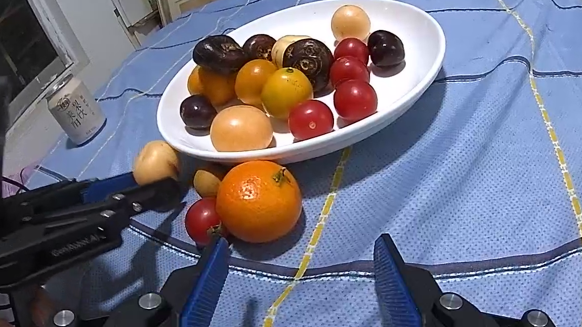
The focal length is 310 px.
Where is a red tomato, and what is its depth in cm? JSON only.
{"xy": [310, 119], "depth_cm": 18.7}
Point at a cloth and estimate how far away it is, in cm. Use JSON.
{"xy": [554, 190], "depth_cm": 13.2}
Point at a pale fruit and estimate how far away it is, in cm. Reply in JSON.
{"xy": [155, 162], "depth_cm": 19.2}
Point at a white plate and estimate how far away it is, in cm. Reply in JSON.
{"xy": [420, 32], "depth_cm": 24.0}
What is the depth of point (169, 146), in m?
0.206
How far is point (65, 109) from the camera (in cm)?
32.2
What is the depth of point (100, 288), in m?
0.177
